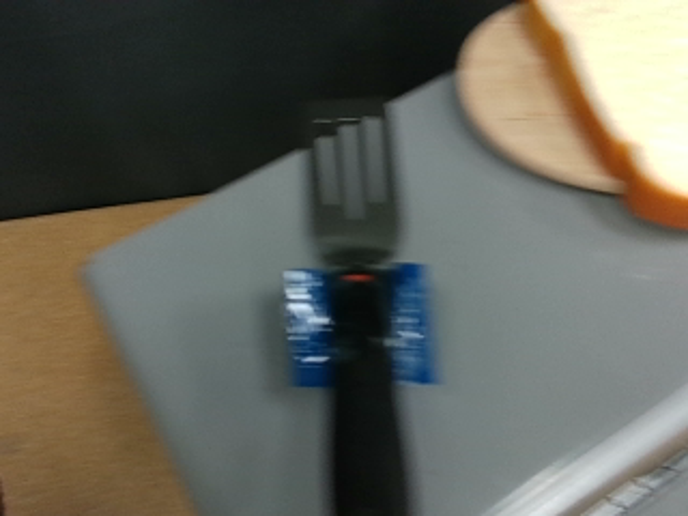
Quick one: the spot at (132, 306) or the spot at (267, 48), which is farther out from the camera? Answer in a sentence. That's the spot at (267, 48).
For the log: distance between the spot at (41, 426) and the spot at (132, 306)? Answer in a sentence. That's roughly 28.8 cm.
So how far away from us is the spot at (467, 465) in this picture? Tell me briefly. Around 24.7 cm.
